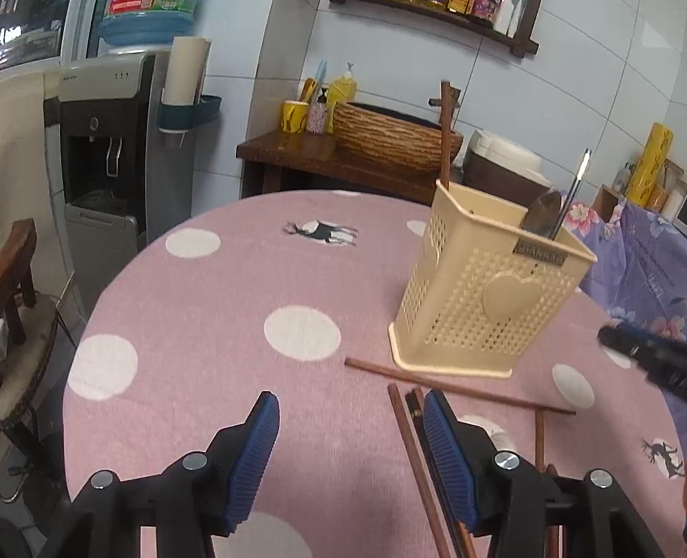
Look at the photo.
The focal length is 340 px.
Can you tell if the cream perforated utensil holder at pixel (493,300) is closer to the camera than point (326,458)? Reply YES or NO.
NO
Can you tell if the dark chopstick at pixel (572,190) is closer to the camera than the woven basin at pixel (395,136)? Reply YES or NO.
YES
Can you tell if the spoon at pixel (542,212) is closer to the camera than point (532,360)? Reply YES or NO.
YES
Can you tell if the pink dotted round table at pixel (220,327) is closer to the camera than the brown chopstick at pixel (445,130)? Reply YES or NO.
NO
